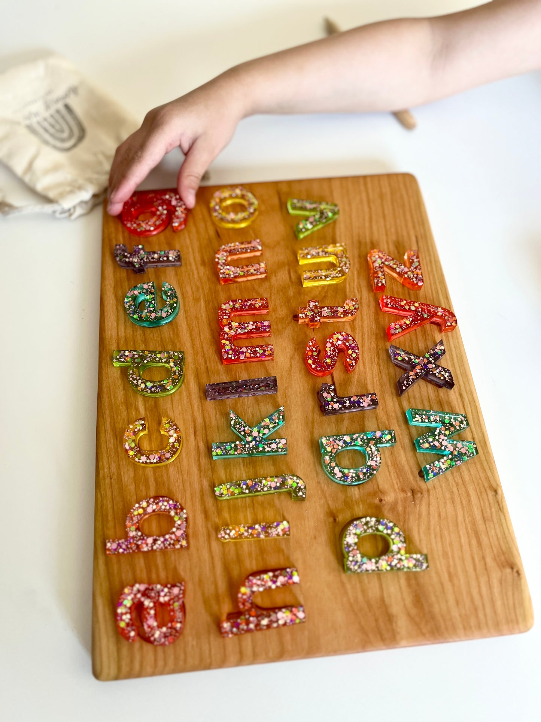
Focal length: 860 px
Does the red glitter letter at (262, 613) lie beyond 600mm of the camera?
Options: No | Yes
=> No
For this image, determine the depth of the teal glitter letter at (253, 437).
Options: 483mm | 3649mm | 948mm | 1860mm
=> 483mm
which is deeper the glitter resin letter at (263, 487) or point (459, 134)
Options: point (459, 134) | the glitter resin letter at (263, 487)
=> point (459, 134)
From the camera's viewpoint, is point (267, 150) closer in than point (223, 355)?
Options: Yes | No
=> No
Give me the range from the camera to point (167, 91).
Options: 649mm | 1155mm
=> 649mm
